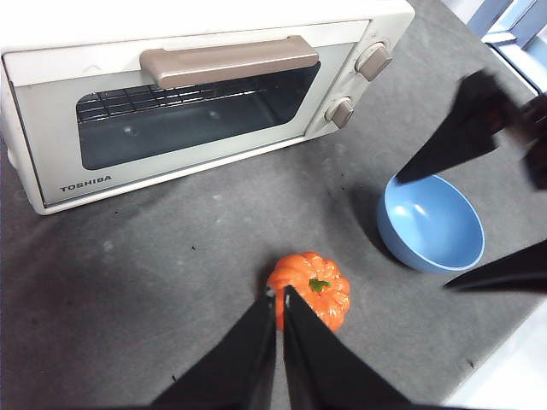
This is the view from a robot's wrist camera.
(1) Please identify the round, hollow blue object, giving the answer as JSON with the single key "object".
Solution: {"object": "bowl"}
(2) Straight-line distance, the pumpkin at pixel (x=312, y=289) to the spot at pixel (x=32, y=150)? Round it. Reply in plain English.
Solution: It comes to 10 inches.
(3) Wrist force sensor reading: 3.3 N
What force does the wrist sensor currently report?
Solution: The wrist sensor reports a force of 3.3 N.
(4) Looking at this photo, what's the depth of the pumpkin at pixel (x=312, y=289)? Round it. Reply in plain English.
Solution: 14 inches from the camera.
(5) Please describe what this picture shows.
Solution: The picture shows a white Toshiba toaster oven, an orange pumpkin-shaped object and a blue bowl on a dark grey surface, with dark gripper fingers at the edges of the view.
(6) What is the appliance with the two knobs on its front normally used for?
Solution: It is normally used for toasting, baking or heating food.
